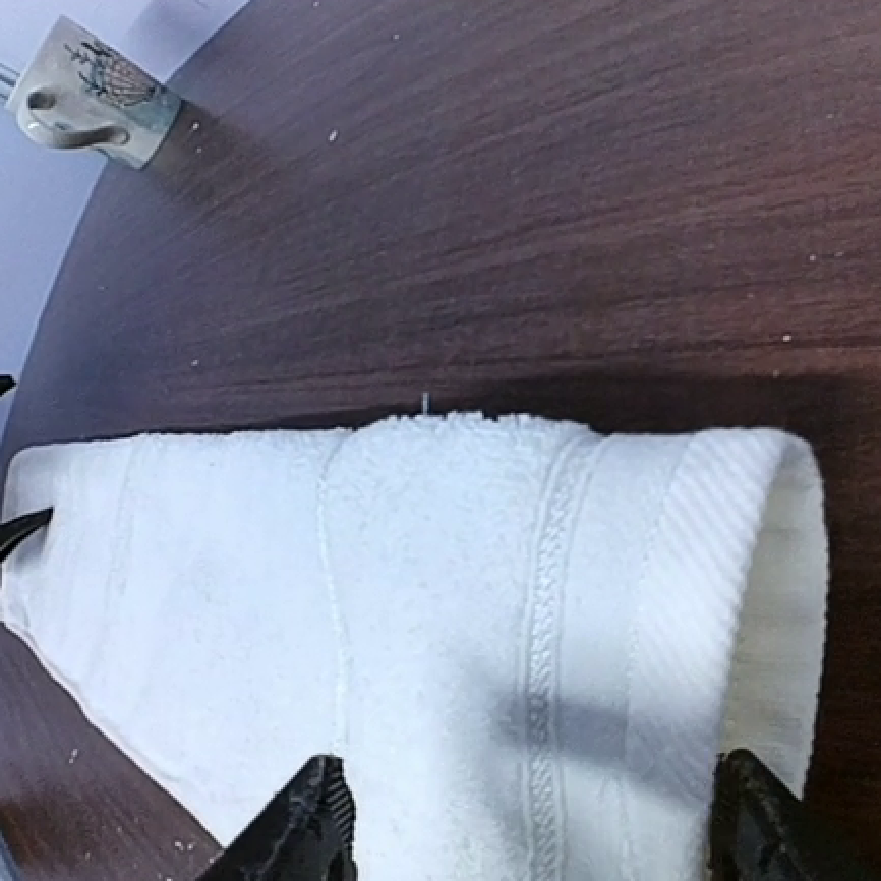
Operator: move needed by the fingertips to reach the towel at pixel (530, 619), gripper frame
Robot: Travel 0.0 cm left, 2.0 cm up and 1.7 cm forward.
